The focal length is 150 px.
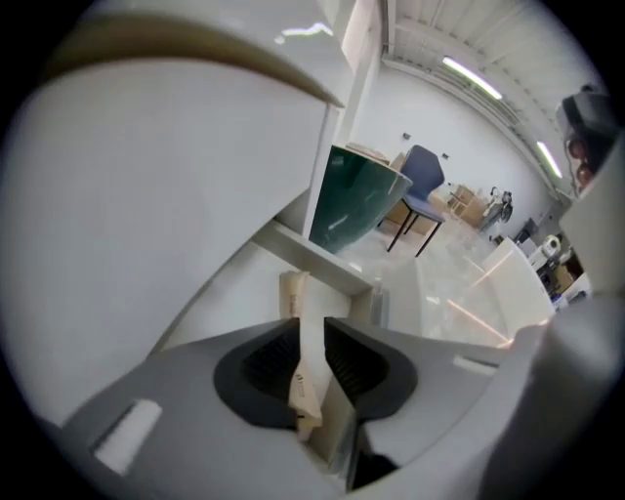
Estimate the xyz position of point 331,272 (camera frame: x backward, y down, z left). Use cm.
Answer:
(-23.6, 4.0, -2.7)

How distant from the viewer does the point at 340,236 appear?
62.9 cm

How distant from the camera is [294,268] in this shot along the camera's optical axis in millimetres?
252

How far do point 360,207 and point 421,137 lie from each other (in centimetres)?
382.6

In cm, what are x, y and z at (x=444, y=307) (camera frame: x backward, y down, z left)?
(-87.5, 45.8, -100.5)

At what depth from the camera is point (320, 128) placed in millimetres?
117

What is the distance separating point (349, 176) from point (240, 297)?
1.163ft

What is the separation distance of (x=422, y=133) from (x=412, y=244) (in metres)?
3.111

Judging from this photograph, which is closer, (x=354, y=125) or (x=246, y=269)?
(x=246, y=269)

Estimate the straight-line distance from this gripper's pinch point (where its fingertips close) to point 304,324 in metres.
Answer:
0.116

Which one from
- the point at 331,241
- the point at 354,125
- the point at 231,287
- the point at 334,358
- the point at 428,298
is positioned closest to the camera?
the point at 334,358

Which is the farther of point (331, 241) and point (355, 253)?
point (355, 253)

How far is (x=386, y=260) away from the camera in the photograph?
1079 millimetres

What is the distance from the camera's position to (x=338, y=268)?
0.225m

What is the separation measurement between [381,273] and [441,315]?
1.888 feet

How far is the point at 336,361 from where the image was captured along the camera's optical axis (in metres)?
0.084

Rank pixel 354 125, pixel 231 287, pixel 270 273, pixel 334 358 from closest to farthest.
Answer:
pixel 334 358 < pixel 231 287 < pixel 270 273 < pixel 354 125

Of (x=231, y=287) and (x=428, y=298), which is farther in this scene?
(x=428, y=298)

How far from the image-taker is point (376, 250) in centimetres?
113.2

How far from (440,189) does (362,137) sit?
2.140 meters

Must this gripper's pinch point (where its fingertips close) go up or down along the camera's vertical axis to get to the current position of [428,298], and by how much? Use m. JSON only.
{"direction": "down", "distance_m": 0.320}

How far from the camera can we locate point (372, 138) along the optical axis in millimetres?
2842

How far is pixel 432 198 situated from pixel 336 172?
1.425 metres

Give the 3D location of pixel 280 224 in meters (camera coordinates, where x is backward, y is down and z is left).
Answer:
(-0.237, -0.040, 0.056)

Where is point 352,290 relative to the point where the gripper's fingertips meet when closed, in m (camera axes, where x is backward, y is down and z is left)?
(-0.135, 0.020, -0.056)

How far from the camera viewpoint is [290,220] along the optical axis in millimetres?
223

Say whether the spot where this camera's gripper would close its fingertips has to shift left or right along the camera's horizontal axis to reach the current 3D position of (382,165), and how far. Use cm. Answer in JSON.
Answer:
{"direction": "right", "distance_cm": 15.4}
